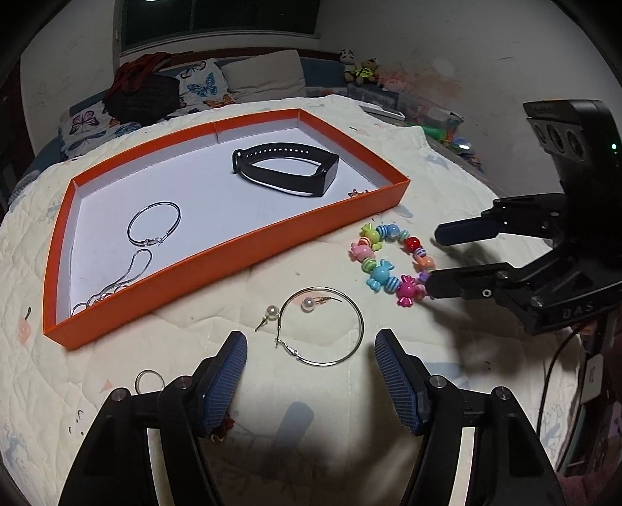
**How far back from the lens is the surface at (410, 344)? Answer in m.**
0.125 m, roughly.

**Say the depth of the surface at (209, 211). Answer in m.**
Somewhere near 0.181 m.

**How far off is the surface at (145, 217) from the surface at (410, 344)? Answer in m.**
They're about 0.222 m apart.

